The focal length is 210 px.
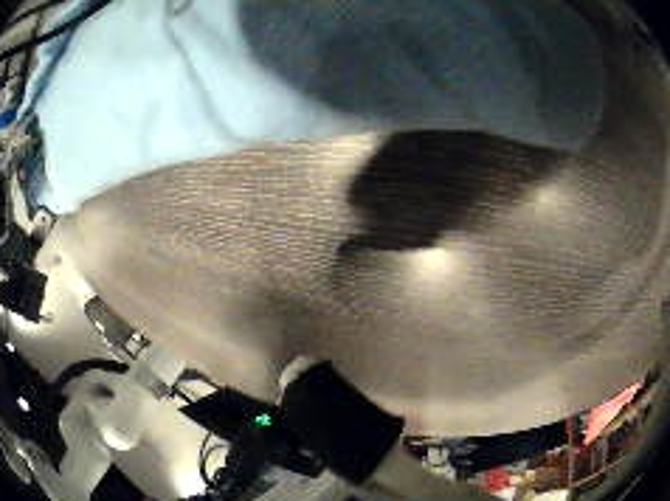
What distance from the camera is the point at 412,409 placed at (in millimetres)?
129

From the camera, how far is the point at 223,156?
6.1cm

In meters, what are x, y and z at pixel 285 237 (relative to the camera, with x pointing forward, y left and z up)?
(0.072, 0.017, 0.004)

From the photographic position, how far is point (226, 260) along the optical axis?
8.8 cm

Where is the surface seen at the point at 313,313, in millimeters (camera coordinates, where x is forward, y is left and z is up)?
(91, 9, -28)

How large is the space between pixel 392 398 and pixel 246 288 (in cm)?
11.8

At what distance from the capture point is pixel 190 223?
0.08 meters

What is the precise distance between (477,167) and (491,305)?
5.0 cm

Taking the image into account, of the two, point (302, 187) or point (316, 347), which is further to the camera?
point (316, 347)

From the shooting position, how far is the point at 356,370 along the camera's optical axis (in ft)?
0.36

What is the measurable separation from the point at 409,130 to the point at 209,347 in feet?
0.69

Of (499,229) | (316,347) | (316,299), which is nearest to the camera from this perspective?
(499,229)

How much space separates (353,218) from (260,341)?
10.3 centimetres

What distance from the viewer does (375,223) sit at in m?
0.06

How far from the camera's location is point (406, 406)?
128 millimetres

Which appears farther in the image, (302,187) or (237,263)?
(237,263)

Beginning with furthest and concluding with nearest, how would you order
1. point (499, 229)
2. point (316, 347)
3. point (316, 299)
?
point (316, 347) > point (316, 299) > point (499, 229)

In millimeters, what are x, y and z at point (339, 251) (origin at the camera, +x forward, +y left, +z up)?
(70, -1, 0)

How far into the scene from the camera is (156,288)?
0.439 ft

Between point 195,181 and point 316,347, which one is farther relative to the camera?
point 316,347

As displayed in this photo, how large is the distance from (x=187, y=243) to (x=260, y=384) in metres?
0.16

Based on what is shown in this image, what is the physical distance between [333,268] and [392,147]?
4.4 cm

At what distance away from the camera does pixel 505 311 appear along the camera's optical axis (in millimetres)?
65
